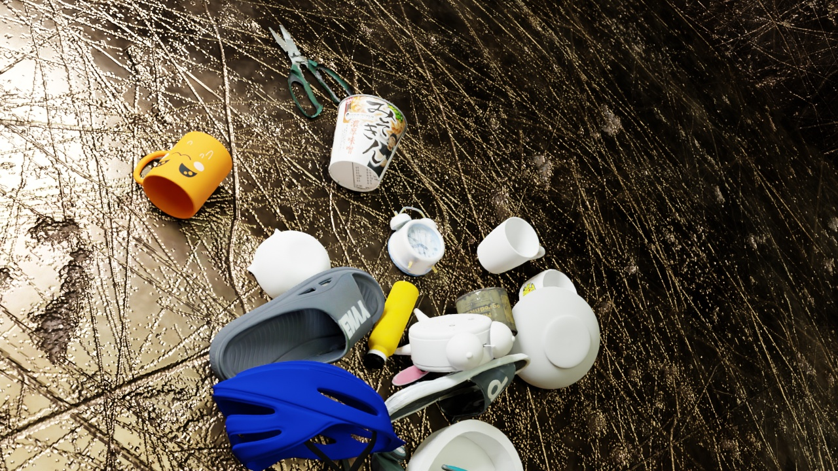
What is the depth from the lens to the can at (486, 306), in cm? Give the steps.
Edge pixels: (455, 303), (514, 323)
Real size across the view: about 10.4 cm
Size in pixels = sqrt((514 - 455)^2 + (323 - 303)^2) = 62 px
Focal length: about 600 px
Distance = focal length * real size / size in pixels = 600 * 10.4 / 62 = 100.6 cm
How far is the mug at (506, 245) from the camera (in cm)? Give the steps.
Edge pixels: (477, 257), (536, 233)
Real size across the view: about 11.7 cm
Size in pixels = sqrt((536 - 477)^2 + (257 - 233)^2) = 64 px
Distance = focal length * real size / size in pixels = 600 * 11.7 / 64 = 109.7 cm
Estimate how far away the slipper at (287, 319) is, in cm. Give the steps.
Edge pixels: (218, 377), (380, 287)
Real size across the view: about 24.6 cm
Size in pixels = sqrt((380 - 218)^2 + (377 - 287)^2) = 185 px
Distance = focal length * real size / size in pixels = 600 * 24.6 / 185 = 79.8 cm
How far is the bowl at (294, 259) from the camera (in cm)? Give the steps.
Edge pixels: (254, 277), (320, 242)
Real size across the view: about 10.7 cm
Size in pixels = sqrt((320 - 254)^2 + (277 - 242)^2) = 75 px
Distance = focal length * real size / size in pixels = 600 * 10.7 / 75 = 85.6 cm
